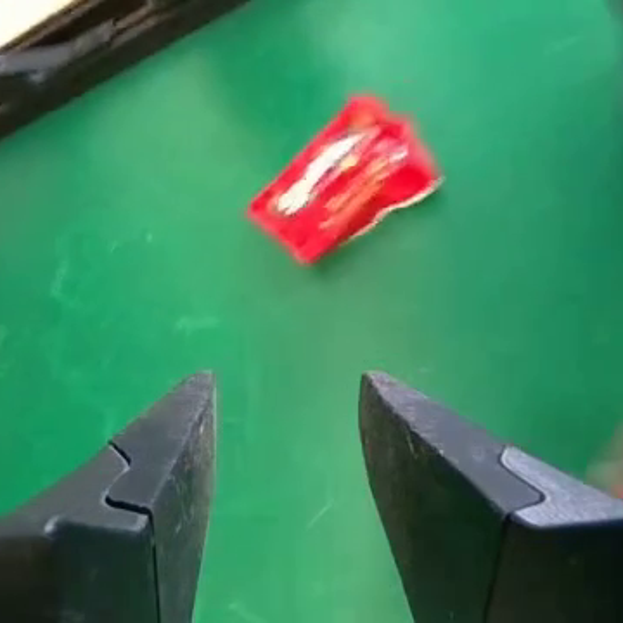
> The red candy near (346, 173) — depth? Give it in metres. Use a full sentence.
From the lens, the red candy near (346, 173) is about 0.257 metres away.
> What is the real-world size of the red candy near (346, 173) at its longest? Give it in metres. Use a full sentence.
The real-world length of the red candy near (346, 173) comes to approximately 0.079 metres.
